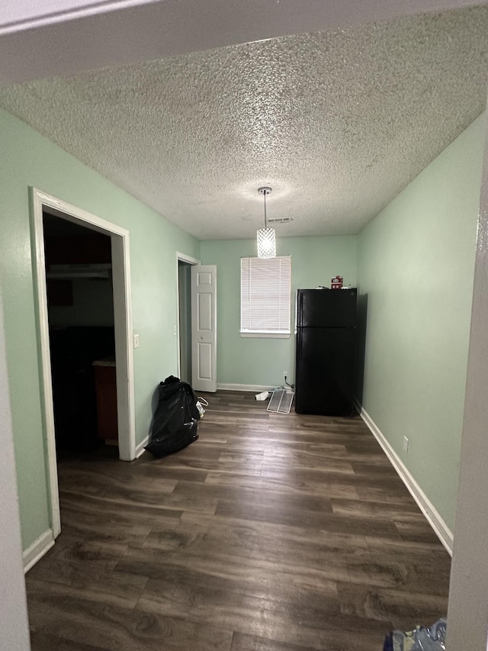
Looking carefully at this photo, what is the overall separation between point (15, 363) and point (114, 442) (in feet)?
5.23

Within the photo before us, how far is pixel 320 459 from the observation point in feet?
7.82

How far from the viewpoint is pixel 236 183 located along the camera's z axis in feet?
6.97

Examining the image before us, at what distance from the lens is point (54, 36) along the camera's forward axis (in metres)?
0.56

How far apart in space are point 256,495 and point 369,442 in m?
1.42

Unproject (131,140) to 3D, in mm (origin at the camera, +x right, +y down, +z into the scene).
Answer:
(-673, -1104, 1545)

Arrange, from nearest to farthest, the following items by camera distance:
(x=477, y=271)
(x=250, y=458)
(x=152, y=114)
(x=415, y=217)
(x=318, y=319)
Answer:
(x=477, y=271) < (x=152, y=114) < (x=415, y=217) < (x=250, y=458) < (x=318, y=319)

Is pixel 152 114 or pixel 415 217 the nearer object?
pixel 152 114

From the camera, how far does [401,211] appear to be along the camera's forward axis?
226cm

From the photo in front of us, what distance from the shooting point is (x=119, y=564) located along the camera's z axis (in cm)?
143

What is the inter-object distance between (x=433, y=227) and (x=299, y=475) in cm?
213

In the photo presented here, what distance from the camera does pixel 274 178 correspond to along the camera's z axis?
6.71 ft

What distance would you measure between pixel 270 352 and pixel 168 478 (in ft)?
7.90

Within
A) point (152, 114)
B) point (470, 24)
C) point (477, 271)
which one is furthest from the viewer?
point (152, 114)

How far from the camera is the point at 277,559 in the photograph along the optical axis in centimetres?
146

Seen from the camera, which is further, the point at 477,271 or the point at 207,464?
the point at 207,464

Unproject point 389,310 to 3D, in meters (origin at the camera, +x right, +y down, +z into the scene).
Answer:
(1.42, -0.14, 2.53)

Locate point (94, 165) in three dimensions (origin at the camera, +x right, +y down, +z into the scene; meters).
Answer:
(-1.06, -1.13, 1.83)

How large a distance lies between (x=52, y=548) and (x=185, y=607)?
3.02 ft

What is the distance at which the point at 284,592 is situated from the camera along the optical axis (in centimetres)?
129

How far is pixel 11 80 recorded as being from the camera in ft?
2.22

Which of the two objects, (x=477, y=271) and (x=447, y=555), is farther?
(x=447, y=555)

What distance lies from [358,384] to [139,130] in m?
3.56
